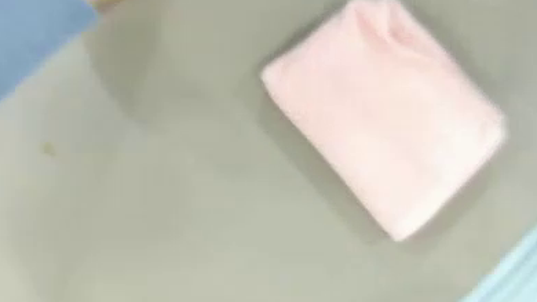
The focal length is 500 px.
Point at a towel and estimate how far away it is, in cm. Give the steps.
Pixel: (372, 90)
Endpoints: (319, 28), (458, 190)
Size in pixels = √((458 − 319)² + (190 − 28)²) = 213 px
Real size ≈ 25.4 cm
Distance = focal length × real size / size in pixels = 500 × 25.4 / 213 = 59.6 cm
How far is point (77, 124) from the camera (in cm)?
61.9
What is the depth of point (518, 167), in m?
0.623
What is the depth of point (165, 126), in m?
0.620
